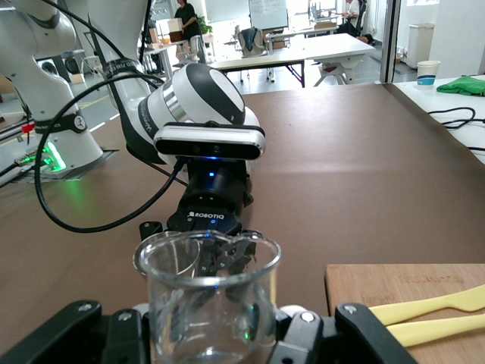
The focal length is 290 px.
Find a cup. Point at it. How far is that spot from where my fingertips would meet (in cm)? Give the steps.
Where the fingertips would meet: at (225, 290), depth ≈ 16.4 cm
Cup: at (211, 280), depth ≈ 11.5 cm
Forward = object depth - fingertip depth = 11.5 - 16.4 = -4.9 cm
Right of the fingertips ≈ -0.2 cm
Down from the fingertips ≈ -2.2 cm
Straight-line distance = √(forward² + right² + down²) = √((-4.9)² + (-0.2)² + (-2.2)²) = 5.4 cm
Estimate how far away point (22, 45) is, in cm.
63.0
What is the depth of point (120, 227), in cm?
55.6
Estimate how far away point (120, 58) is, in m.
0.400
